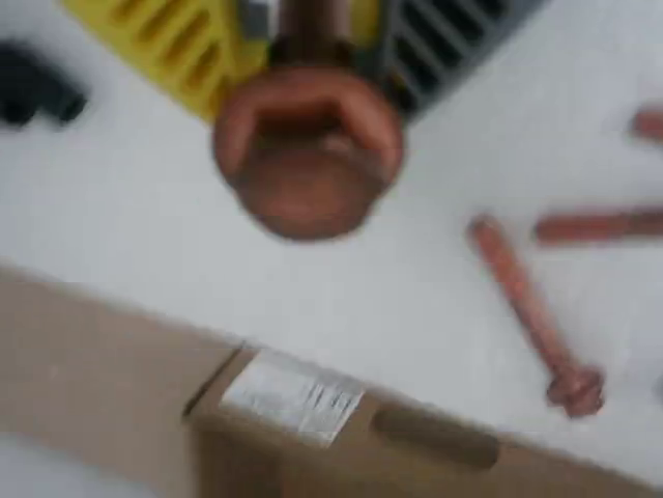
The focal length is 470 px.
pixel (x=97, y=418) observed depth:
10in
